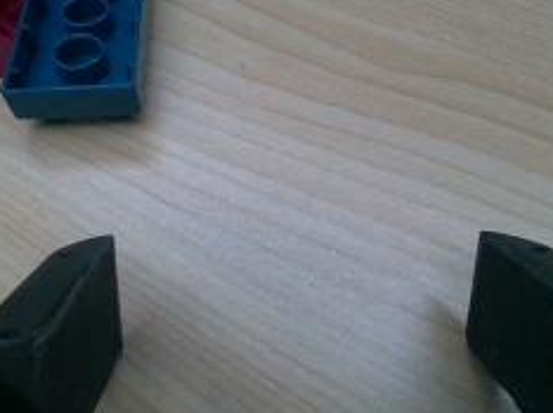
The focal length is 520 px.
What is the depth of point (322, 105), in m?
0.136
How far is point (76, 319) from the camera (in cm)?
6.9
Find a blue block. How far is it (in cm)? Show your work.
Location: (74, 74)
Edge pixels: (20, 26), (145, 37)
Apparent span = sqrt((145 - 20)**2 + (37 - 26)**2) = 125 px
Actual span ~ 3.2 cm
Distance = focal length * actual span / apparent span = 520 * 3.2 / 125 = 13.3 cm
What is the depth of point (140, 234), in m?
0.116
